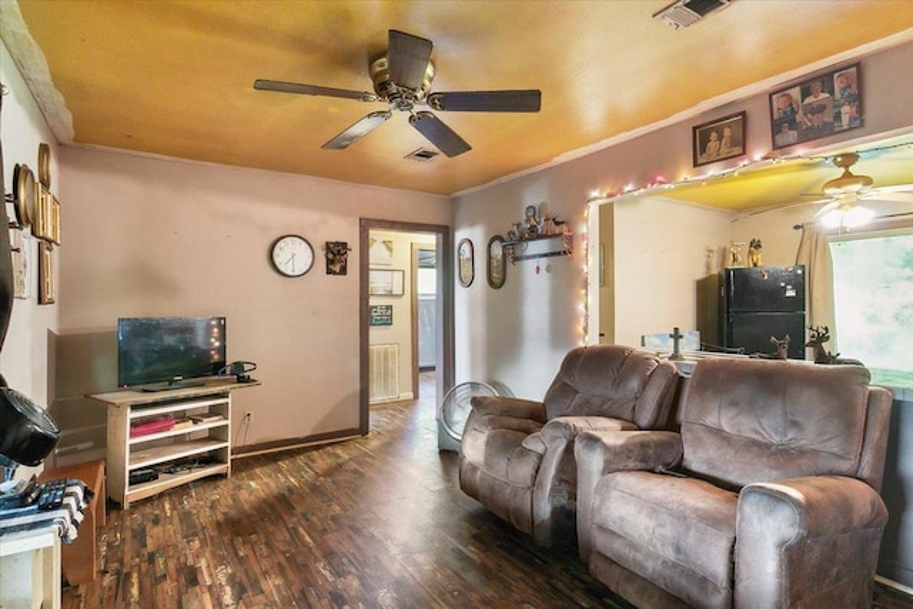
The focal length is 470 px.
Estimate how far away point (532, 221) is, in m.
3.93
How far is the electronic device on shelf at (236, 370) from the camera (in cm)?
372.7
